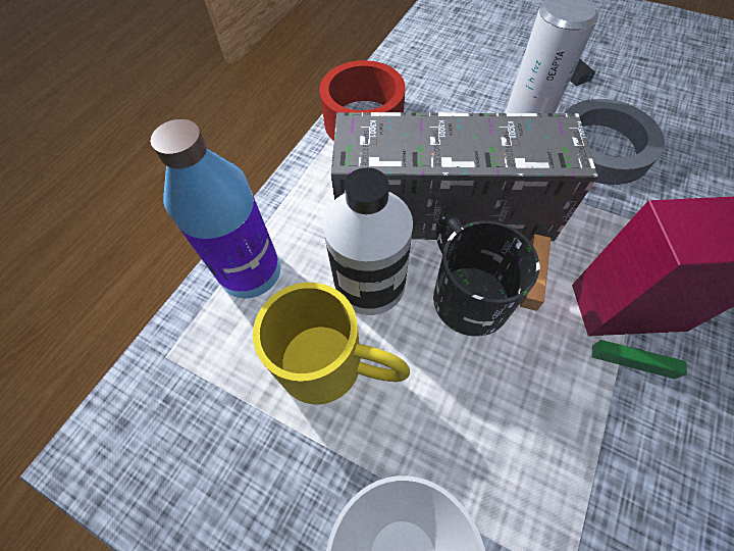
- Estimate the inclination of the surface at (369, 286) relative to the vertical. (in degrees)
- 0°
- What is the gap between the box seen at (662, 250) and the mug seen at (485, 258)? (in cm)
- 6.0 cm
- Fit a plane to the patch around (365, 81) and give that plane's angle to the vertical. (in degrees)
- 0°
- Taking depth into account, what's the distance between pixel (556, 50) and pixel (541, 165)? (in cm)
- 13.8 cm
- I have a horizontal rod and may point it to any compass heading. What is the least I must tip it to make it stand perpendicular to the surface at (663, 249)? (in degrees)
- 0°
